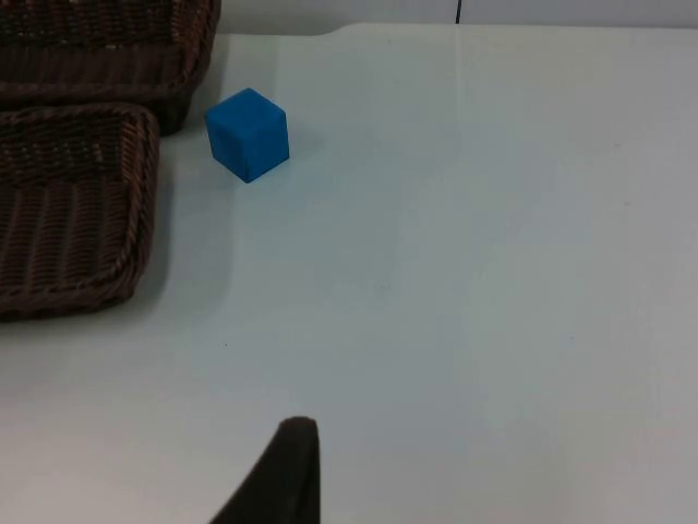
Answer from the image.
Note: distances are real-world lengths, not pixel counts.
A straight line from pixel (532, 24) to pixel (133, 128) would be 45cm long.
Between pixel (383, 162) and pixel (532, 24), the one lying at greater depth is pixel (532, 24).
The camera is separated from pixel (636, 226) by 53cm.
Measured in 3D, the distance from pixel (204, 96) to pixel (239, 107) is 11cm.
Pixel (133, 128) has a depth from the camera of 52cm.
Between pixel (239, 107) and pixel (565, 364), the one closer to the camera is pixel (565, 364).
